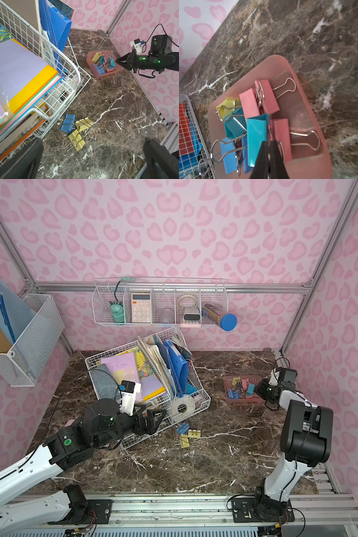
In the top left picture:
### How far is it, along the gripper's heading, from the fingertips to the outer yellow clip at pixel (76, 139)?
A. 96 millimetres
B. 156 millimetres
B

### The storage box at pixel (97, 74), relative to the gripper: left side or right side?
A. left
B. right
B

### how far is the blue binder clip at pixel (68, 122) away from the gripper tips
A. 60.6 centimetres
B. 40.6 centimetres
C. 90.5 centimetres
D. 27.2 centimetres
D

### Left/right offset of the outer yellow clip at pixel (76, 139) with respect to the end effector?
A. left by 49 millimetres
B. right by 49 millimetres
A

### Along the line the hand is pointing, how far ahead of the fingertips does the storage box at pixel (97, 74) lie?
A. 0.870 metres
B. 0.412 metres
B

